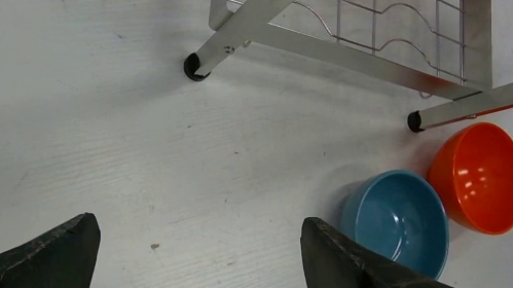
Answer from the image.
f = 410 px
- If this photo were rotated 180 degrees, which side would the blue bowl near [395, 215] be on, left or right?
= left
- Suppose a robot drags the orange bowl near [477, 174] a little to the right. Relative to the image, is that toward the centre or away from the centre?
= away from the centre
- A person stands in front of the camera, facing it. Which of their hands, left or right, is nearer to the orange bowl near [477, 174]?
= left
